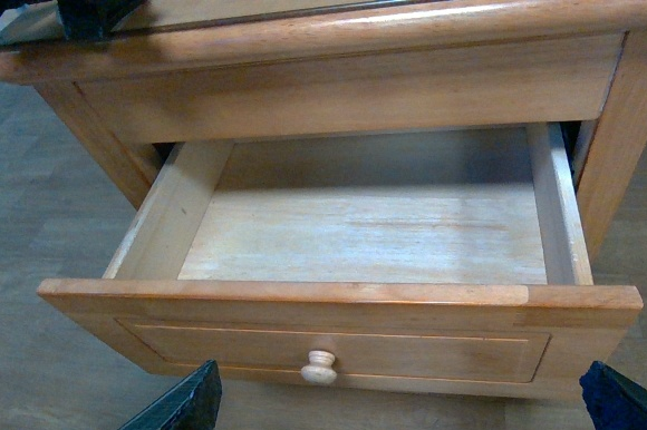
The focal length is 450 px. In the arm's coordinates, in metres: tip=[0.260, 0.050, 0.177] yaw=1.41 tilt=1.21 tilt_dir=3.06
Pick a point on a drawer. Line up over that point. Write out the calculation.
Drawer: pixel (334, 295)
Going straight down, the gripper lands: below the image
Offset right in the image ≈ -0.040 m
Offset up in the image ≈ 0.099 m
Image right, in the arm's axes = (cos(yaw), sin(yaw)) = (cos(1.41), sin(1.41)) = (0.160, 0.987)
Image up, in the arm's axes = (-sin(yaw), cos(yaw)) = (-0.987, 0.160)
Move = offset right × image right + offset up × image up = -0.040 × (0.160, 0.987) + 0.099 × (-0.987, 0.160) = (-0.104, -0.024) m
Target = tip + move = (0.260, 0.050) + (-0.104, -0.024) = (0.156, 0.026) m
Distance to move = √((-0.104)² + (-0.024)²) = 0.107 m
Lined up before moving (within 0.02 m)? 0.107 ≥ 0.02, so no
